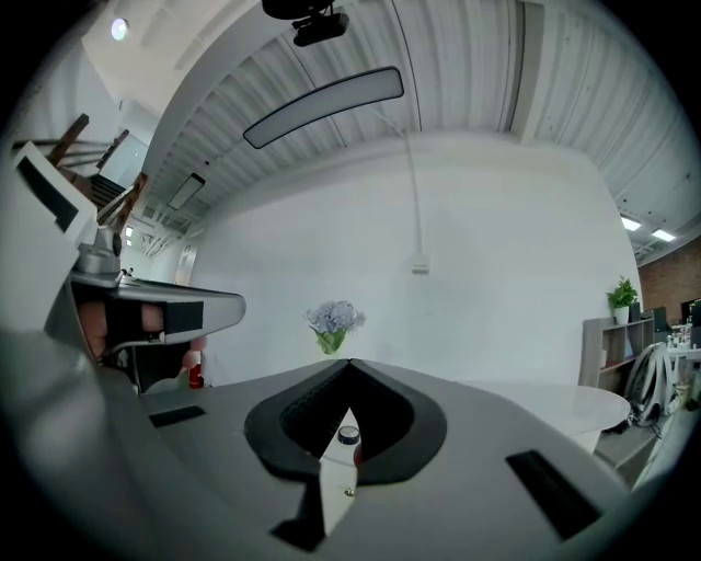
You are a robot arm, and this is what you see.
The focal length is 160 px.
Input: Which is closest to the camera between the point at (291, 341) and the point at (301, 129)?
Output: The point at (291, 341).
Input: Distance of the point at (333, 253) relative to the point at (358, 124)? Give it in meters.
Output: 1.27 m.
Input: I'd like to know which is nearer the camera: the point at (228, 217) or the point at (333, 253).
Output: The point at (333, 253).
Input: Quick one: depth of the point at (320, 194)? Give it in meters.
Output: 1.36 m.
